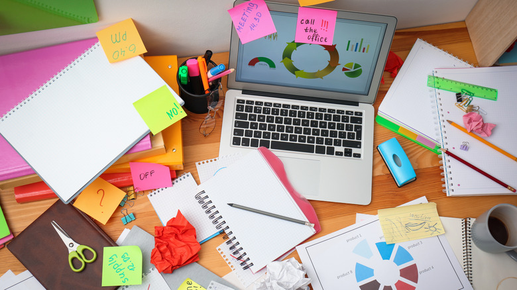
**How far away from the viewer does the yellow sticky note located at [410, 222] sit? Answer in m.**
1.109 metres

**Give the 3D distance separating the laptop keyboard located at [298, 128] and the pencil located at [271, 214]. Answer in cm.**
19.8 centimetres

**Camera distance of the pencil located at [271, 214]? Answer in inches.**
42.3 inches

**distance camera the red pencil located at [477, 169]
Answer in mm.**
1139 millimetres

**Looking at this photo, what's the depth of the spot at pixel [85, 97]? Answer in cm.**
104.9 centimetres

